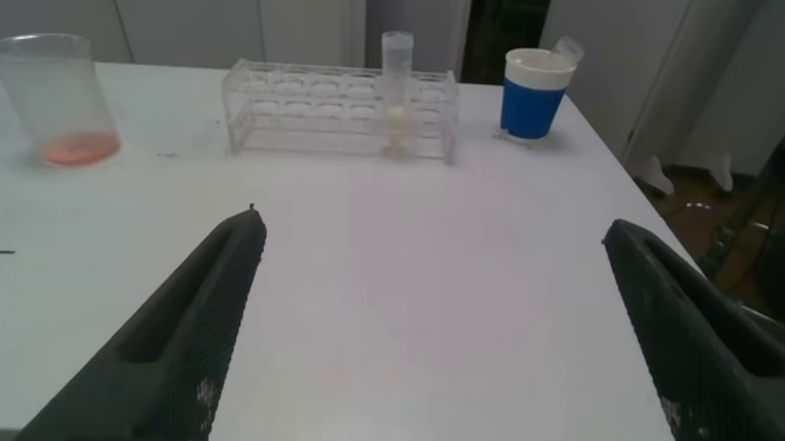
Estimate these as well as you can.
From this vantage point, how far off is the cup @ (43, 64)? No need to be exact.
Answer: 38 centimeters
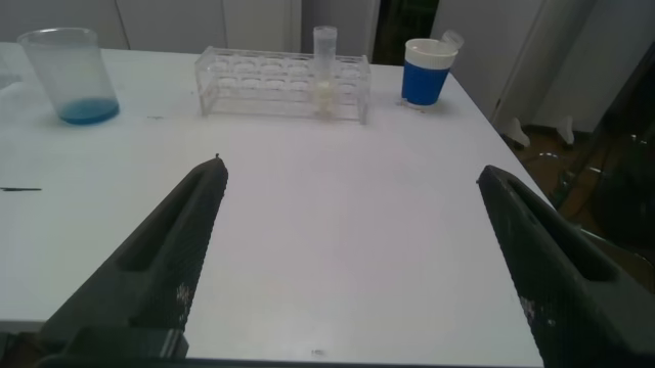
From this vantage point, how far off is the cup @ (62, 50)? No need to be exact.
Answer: 38 centimeters
